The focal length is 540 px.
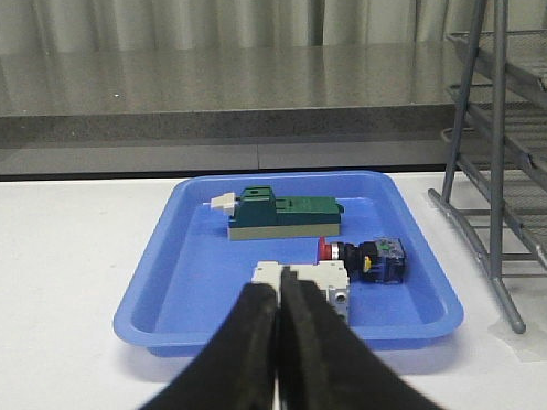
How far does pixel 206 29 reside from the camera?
1.315 meters

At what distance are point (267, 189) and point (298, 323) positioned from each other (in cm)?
48.7

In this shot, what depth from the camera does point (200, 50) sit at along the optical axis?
1.266 metres

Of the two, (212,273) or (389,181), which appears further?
(389,181)

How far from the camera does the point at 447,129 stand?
2.186 ft

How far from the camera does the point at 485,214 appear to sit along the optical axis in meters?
0.587

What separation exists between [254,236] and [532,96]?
0.296 metres

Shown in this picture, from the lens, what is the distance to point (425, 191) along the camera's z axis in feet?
2.239

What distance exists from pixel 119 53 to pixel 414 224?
0.949 meters

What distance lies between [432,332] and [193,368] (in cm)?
33.0

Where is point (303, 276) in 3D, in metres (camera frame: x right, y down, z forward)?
(0.025, 0.058, 0.439)

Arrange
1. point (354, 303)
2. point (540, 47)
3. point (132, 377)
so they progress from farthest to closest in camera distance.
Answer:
point (540, 47) → point (354, 303) → point (132, 377)

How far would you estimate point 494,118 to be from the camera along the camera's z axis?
436 mm

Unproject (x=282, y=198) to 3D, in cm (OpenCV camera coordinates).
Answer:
(1.0, -0.7, 59.3)

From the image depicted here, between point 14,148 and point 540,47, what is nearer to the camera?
point 540,47

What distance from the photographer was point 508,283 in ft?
1.589

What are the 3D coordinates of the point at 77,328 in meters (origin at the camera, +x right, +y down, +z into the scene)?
(-0.161, 0.102, 0.450)

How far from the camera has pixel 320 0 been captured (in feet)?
4.171

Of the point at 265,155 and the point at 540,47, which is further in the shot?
the point at 265,155

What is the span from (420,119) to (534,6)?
746 mm

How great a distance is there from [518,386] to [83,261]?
40.9 centimetres

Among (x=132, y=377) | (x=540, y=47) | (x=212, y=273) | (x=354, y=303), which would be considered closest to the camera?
(x=132, y=377)

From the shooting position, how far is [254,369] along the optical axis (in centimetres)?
8.3
